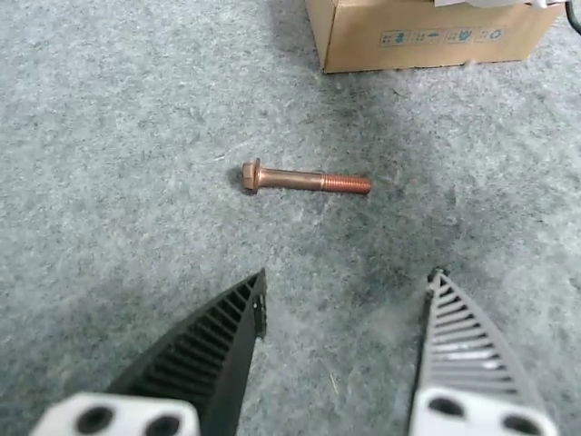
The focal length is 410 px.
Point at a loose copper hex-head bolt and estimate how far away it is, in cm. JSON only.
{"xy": [304, 178], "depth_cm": 23.6}
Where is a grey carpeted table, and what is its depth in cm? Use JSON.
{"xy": [110, 136], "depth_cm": 25.7}
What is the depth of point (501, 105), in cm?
27.8
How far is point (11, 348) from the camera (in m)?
0.196
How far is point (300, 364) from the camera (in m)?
0.197
